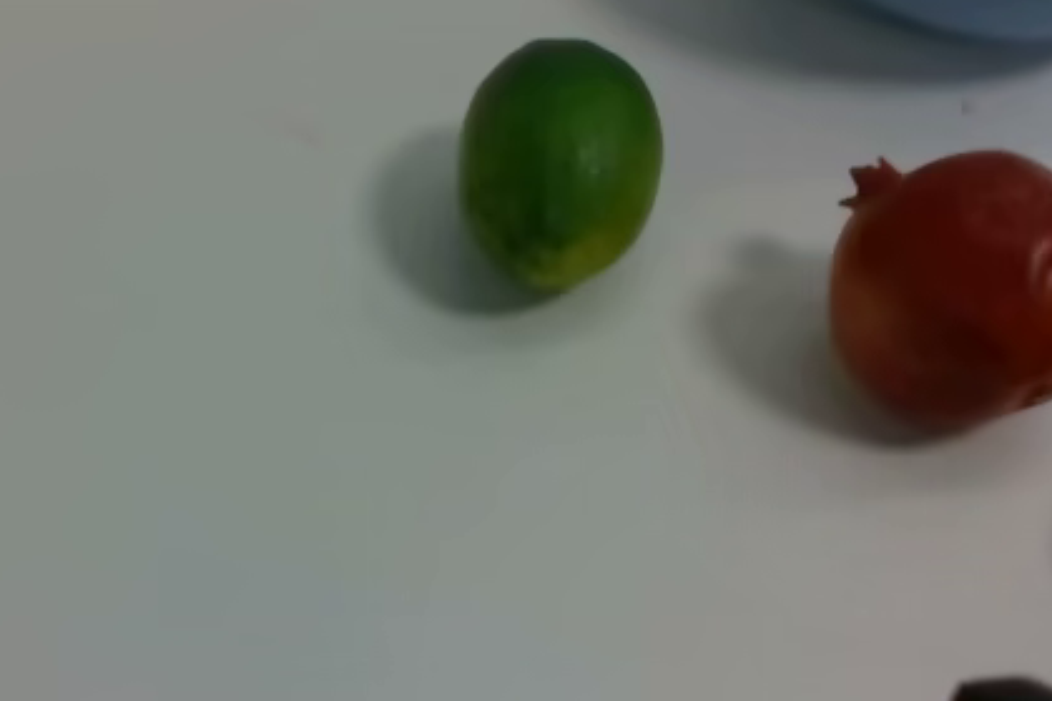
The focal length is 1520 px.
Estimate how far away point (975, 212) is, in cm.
39.9
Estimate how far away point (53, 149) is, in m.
0.535
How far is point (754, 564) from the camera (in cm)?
41.6
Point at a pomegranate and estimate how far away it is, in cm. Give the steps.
Position in the image: (972, 287)
Opposite edges: (975, 154), (975, 425)
Size in pixels = 425 - 154 = 271 px
Physical size: about 7.3 cm
Distance = focal length * physical size / size in pixels = 1520 * 7.3 / 271 = 40.9 cm
